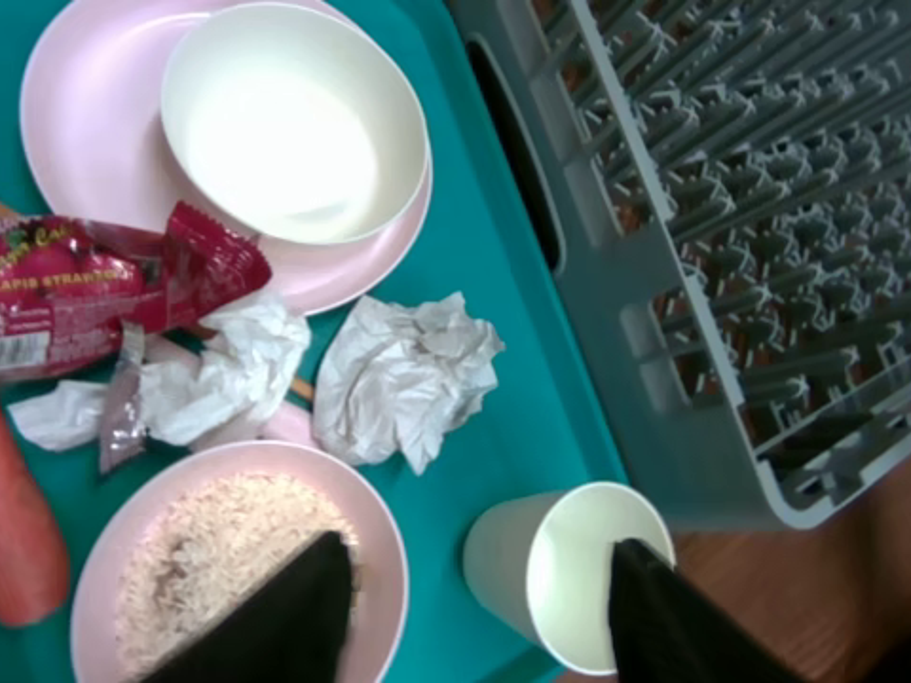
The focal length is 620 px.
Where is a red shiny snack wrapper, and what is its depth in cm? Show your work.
Position in the image: (21, 287)
Opposite edges: (69, 218), (97, 360)
Apparent size = sqrt((97 - 69)^2 + (360 - 218)^2) = 145 px
Real size: about 5.8 cm
Distance = focal length * real size / apparent size = 620 * 5.8 / 145 = 24.8 cm
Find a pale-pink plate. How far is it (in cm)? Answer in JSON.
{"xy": [111, 179], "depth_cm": 27.8}
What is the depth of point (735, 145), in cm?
46.2
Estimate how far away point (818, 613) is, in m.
0.43
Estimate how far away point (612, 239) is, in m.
0.33
